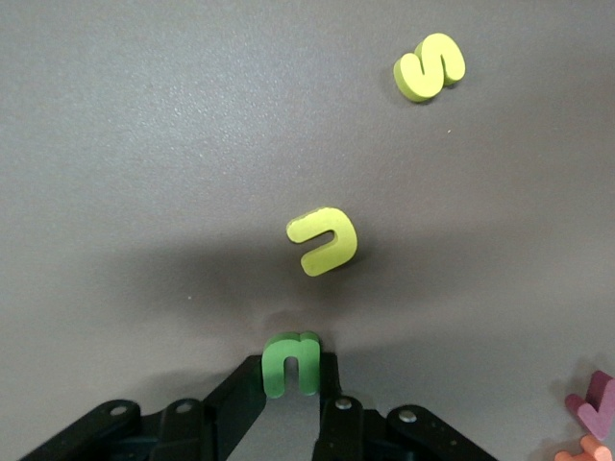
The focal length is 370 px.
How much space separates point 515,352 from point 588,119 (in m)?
0.106

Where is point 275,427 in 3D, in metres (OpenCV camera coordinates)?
(-0.015, 0.081, 0.156)

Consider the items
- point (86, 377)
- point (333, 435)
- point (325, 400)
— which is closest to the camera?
point (333, 435)

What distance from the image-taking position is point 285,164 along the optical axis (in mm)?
144

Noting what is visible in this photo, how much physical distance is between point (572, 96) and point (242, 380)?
17.5cm

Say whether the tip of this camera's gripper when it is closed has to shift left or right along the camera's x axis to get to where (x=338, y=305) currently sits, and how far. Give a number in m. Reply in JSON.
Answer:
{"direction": "right", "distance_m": 0.022}

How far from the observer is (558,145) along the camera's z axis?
15.6 cm

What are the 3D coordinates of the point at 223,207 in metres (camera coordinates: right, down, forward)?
(-0.033, -0.010, 0.143)

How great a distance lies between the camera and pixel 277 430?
156mm

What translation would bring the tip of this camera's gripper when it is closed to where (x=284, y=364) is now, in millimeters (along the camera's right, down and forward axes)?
(0, -9, -11)

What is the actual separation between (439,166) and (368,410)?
0.096 metres

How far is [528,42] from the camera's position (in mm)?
149

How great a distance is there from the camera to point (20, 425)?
0.143 metres

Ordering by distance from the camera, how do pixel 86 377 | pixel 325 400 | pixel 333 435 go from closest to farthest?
pixel 333 435
pixel 325 400
pixel 86 377

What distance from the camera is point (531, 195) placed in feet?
0.517

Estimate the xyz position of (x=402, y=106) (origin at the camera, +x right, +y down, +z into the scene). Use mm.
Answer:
(36, -51, 146)

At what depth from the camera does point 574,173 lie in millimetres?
159

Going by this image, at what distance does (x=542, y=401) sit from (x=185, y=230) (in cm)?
17.6

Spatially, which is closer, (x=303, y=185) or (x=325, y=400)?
(x=325, y=400)

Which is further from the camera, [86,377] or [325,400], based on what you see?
[86,377]

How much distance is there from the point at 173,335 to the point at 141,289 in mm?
22

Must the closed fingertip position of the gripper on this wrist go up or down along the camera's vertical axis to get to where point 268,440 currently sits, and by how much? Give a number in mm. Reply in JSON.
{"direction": "down", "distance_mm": 25}

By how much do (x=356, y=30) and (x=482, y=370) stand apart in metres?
0.152

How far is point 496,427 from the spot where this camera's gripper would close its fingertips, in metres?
0.099

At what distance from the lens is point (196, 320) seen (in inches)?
5.76

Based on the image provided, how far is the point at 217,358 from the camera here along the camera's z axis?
14.9cm
